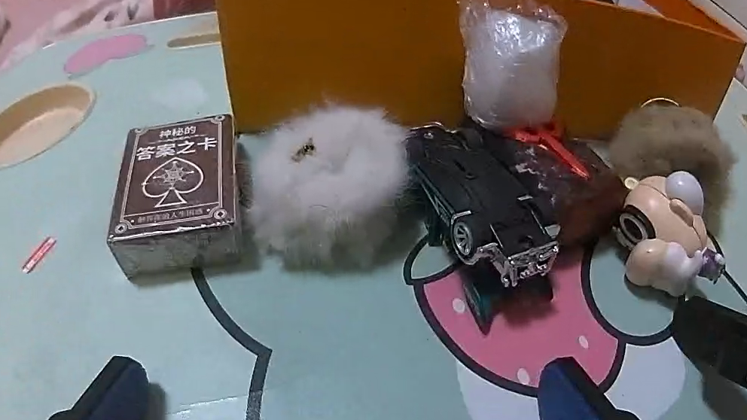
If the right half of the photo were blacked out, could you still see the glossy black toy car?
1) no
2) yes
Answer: 1
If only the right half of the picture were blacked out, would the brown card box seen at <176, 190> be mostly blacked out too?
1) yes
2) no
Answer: 2
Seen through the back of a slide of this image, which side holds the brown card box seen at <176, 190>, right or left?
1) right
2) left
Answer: 1
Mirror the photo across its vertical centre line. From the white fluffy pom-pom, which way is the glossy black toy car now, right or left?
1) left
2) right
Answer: 1
